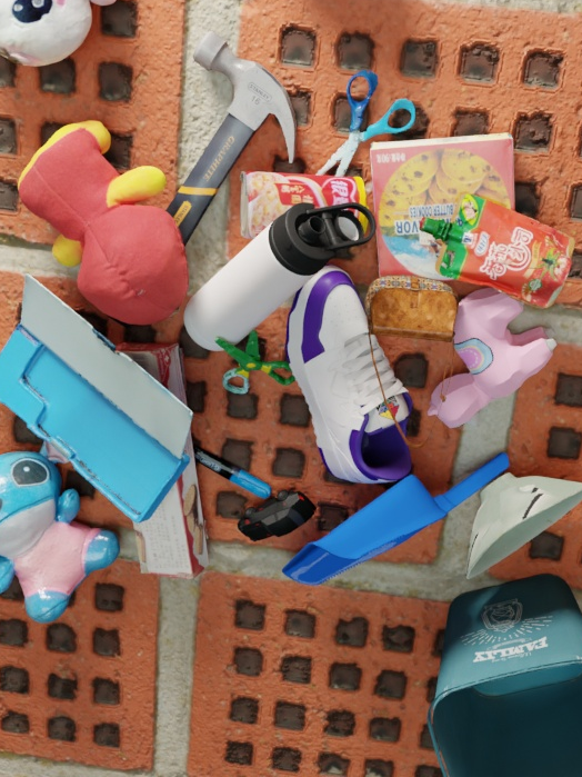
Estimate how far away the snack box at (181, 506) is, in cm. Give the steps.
Opposite edges: (144, 343), (177, 577)
True size ~ 26.5 cm
Apparent size = sqrt((177 - 144)**2 + (577 - 343)**2) = 236 px
Focal length ~ 1020 px
Distance = focal length * true size / apparent size = 1020 * 26.5 / 236 = 114.5 cm
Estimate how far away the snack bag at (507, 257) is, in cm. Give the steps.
Opposite edges: (420, 223), (570, 270)
True size ~ 15.6 cm
Apparent size = sqrt((570 - 420)**2 + (270 - 223)**2) = 157 px
Distance = focal length * true size / apparent size = 1020 * 15.6 / 157 = 101.4 cm
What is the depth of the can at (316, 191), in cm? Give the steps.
Opposite edges: (240, 202), (366, 202)
True size ~ 12.7 cm
Apparent size = 366 - 240 = 126 px
Distance = focal length * true size / apparent size = 1020 * 12.7 / 126 = 102.8 cm
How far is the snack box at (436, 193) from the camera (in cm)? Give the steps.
Opposite edges: (441, 137), (441, 280)
True size ~ 14.6 cm
Apparent size = 280 - 137 = 143 px
Distance = focal length * true size / apparent size = 1020 * 14.6 / 143 = 104.1 cm
